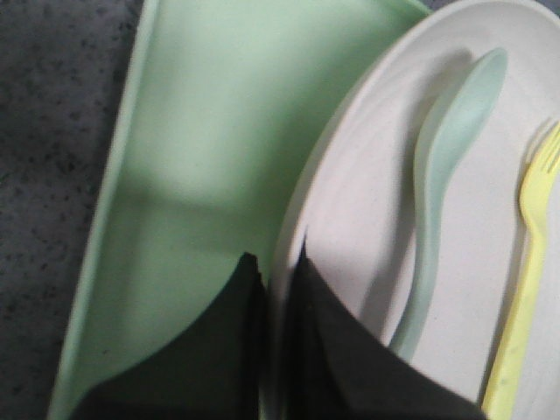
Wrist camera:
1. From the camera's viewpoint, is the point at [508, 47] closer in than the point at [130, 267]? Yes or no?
no
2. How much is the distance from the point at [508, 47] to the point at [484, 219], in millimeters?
77 millimetres
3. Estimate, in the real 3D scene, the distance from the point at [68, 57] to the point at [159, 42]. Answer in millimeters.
25 millimetres
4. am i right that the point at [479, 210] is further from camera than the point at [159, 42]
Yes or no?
yes
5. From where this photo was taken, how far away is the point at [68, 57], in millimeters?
119 millimetres
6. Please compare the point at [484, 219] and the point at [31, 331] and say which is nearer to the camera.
the point at [31, 331]
